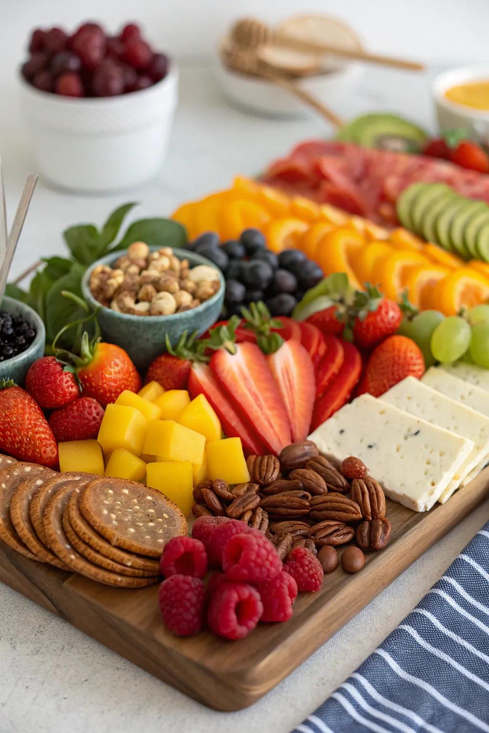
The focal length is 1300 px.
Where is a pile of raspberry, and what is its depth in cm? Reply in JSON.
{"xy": [231, 580], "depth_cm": 61.7}
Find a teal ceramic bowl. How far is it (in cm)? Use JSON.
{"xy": [153, 328], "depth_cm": 77.6}
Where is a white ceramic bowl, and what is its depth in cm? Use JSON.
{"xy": [101, 135], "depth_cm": 102.2}
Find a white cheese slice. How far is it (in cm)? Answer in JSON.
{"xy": [396, 448], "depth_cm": 72.3}
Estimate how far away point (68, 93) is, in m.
0.995
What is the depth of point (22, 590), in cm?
67.0
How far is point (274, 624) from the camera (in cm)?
62.8
